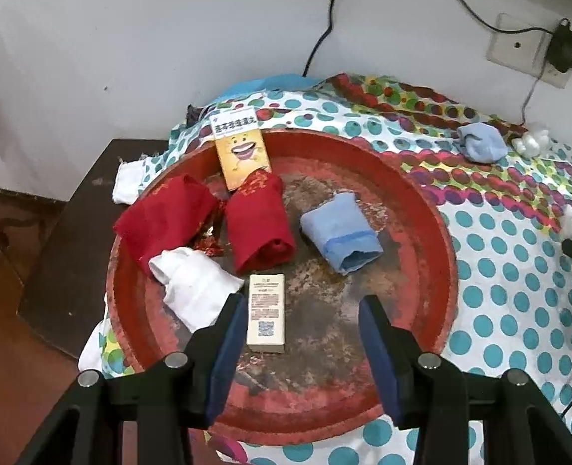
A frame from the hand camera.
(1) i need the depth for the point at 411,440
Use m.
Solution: Roughly 0.192 meters.
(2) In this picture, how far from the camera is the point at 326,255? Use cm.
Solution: Close to 26.2 centimeters.
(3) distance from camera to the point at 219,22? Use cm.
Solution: Around 39.3 centimeters.
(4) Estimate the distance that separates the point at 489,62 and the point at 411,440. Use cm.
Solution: Around 50.6 centimeters, point to point.
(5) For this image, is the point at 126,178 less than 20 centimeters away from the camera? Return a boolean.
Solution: False
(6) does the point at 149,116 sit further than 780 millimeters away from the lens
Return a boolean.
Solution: False
